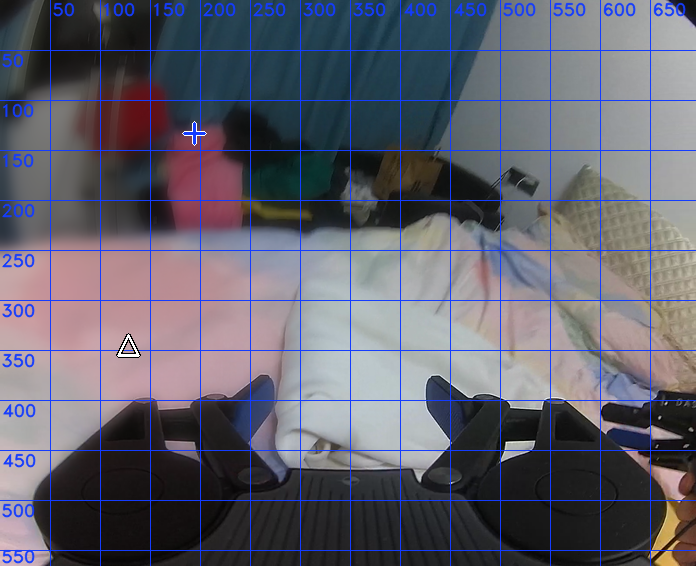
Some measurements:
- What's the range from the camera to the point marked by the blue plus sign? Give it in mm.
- 1194 millimetres
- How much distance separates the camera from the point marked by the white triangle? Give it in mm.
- 355 millimetres
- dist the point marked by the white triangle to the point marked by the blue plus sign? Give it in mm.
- 1246 millimetres
